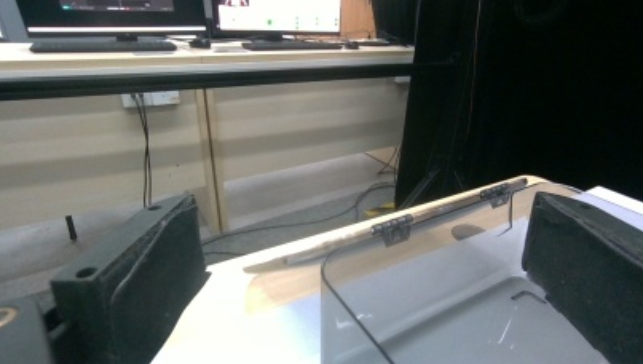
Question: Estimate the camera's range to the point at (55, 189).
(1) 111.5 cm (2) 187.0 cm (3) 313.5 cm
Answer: (1) 111.5 cm

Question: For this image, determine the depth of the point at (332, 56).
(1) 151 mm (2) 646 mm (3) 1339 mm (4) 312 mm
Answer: (3) 1339 mm

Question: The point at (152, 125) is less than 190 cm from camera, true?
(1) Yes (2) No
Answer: (1) Yes

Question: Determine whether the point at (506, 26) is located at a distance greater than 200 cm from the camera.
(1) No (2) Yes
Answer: (1) No

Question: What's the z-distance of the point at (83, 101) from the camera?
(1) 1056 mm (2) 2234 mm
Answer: (1) 1056 mm

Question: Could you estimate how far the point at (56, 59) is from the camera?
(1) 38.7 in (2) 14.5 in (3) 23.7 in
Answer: (1) 38.7 in

